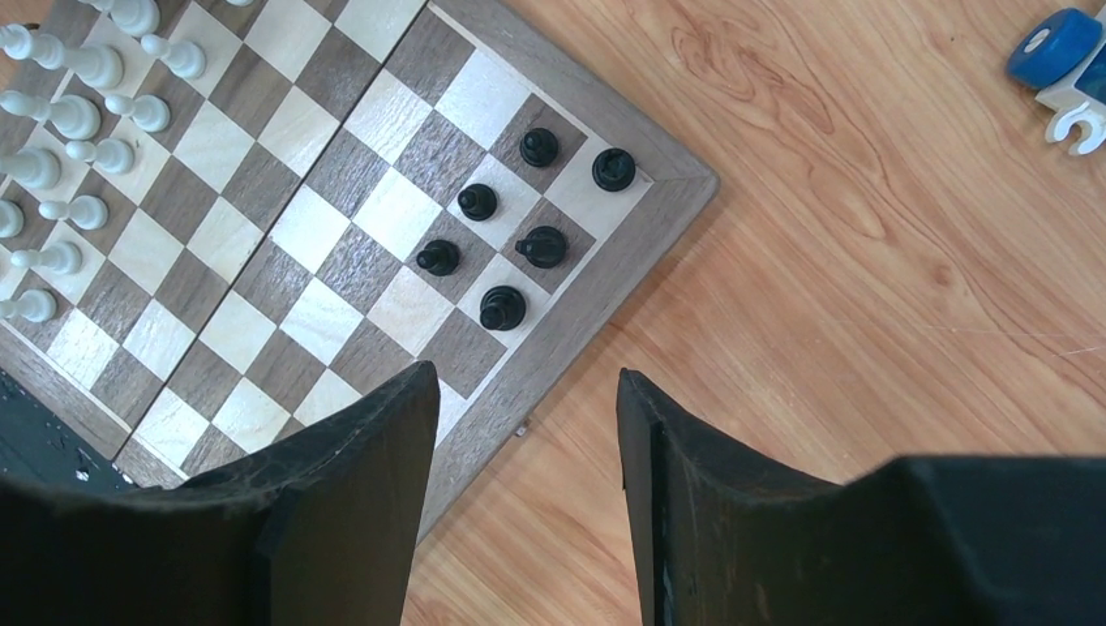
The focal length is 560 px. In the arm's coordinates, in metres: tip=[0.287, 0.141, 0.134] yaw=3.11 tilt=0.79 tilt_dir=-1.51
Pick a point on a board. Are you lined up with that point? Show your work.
Board: pixel (251, 300)
Going straight down, the gripper lands at: (555, 330)
Offset right in the image ≈ -0.141 m
Offset up in the image ≈ 0.013 m
Image right, in the arm's axes = (cos(yaw), sin(yaw)) = (cos(3.11), sin(3.11)) = (-1.000, 0.032)
Image up, in the arm's axes = (-sin(yaw), cos(yaw)) = (-0.032, -1.000)
Move = offset right * image right + offset up * image up = -0.141 * (-1.000, 0.032) + 0.013 * (-0.032, -1.000) = (0.141, -0.018) m
New position = tip + move = (0.287, 0.141) + (0.141, -0.018) = (0.428, 0.123) m
Distance to move = sqrt(0.141^2 + (-0.018)^2) = 0.142 m
Lined up (within 0.02 m)? 0.142 >= 0.02, so no
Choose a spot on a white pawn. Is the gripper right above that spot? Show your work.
White pawn: pixel (148, 110)
Going straight down, the gripper lands at: (555, 330)
Offset right in the image ≈ -0.182 m
Offset up in the image ≈ 0.099 m
Image right, in the arm's axes = (cos(yaw), sin(yaw)) = (cos(3.11), sin(3.11)) = (-1.000, 0.032)
Image up, in the arm's axes = (-sin(yaw), cos(yaw)) = (-0.032, -1.000)
Move = offset right * image right + offset up * image up = -0.182 * (-1.000, 0.032) + 0.099 * (-0.032, -1.000) = (0.179, -0.105) m
New position = tip + move = (0.287, 0.141) + (0.179, -0.105) = (0.466, 0.036) m
Distance to move = sqrt(0.179^2 + (-0.105)^2) = 0.208 m
Lined up (within 0.02 m)? 0.208 >= 0.02, so no
